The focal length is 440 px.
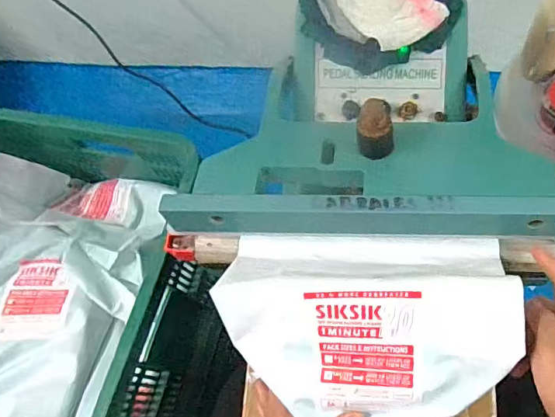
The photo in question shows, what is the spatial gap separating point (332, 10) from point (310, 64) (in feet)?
0.18

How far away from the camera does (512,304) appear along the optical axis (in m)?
0.31

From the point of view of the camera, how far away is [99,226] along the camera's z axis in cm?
76.4

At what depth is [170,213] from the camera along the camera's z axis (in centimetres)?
40.7

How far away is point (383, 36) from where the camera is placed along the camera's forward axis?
0.43 m

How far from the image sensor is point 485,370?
32.0cm

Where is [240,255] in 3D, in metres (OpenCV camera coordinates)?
(-0.031, 0.047, 0.443)

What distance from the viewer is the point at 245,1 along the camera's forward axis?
1.31 meters

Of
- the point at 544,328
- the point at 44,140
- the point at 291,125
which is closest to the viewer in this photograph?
the point at 544,328

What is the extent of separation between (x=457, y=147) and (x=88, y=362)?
1.826 ft

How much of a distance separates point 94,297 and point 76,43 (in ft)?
3.74

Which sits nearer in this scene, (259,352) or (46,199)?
(259,352)

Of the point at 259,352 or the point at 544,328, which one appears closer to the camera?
the point at 544,328

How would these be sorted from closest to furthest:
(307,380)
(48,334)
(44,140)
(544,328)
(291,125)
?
(544,328) < (307,380) < (291,125) < (48,334) < (44,140)

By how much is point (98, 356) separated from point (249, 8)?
1.02m

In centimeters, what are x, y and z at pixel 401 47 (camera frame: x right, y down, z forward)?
(12.4, -15.4, 43.0)

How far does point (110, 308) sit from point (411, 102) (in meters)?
0.51

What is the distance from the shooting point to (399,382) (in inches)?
13.94

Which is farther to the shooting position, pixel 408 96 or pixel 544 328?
pixel 408 96

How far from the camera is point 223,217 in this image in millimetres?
406

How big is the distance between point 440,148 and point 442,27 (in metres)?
0.14

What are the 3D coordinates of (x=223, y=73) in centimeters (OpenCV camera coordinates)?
(-13.5, -39.0, 142.5)

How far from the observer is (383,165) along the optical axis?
37.9cm
